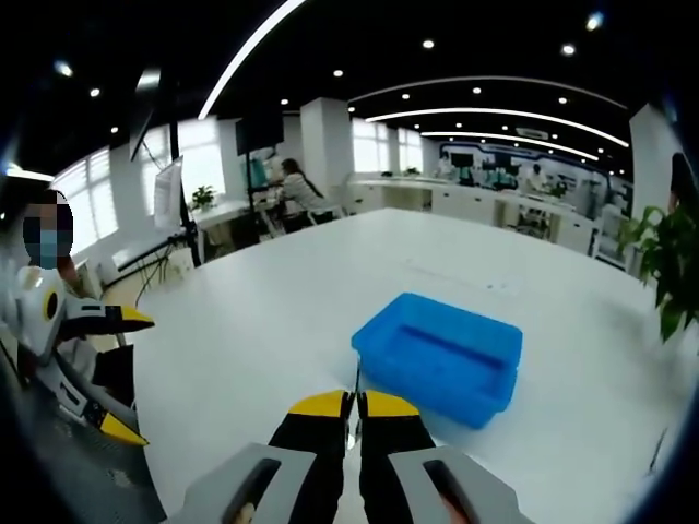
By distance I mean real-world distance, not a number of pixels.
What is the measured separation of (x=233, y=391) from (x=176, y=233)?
1.897 ft

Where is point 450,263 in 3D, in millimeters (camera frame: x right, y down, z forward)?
(232, -39, 510)

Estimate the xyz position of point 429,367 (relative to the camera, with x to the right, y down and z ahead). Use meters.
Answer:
(0.091, 0.102, 0.248)

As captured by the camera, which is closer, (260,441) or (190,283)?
(260,441)

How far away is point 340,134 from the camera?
3.85 meters

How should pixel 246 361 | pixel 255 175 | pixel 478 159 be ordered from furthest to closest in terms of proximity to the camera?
pixel 478 159
pixel 255 175
pixel 246 361

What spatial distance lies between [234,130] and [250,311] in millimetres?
4905

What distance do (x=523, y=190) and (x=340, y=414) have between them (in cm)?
551.2

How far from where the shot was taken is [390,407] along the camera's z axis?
86 millimetres

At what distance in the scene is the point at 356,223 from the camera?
89.6 cm

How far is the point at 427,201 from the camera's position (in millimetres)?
3879

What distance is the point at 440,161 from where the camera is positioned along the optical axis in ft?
16.14

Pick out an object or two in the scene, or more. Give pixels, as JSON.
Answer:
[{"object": "seated person", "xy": [293, 183]}]

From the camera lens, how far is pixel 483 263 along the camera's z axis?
502mm

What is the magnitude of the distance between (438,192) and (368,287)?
2.54m

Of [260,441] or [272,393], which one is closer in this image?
[260,441]

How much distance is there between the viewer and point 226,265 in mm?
586

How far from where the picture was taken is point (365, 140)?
16.174 feet
